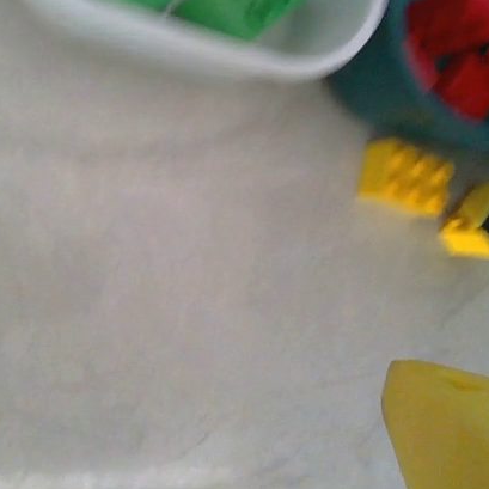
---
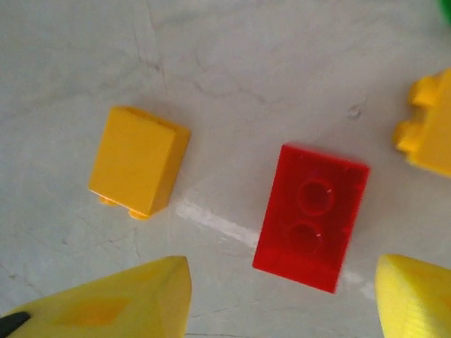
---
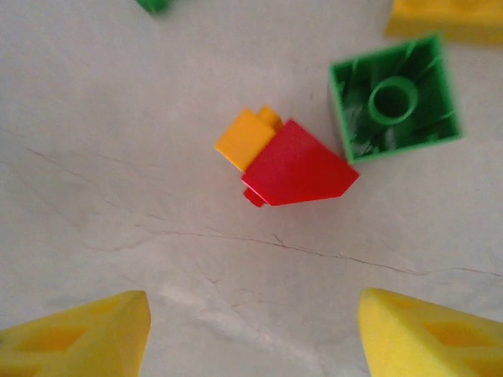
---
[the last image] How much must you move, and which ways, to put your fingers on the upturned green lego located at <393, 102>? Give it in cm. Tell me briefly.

Approximately 4.6 centimetres right, 5.4 centimetres up and 3.4 centimetres forward.

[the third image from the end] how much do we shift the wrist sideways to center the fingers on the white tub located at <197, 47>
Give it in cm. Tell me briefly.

Close to 0.6 centimetres right.

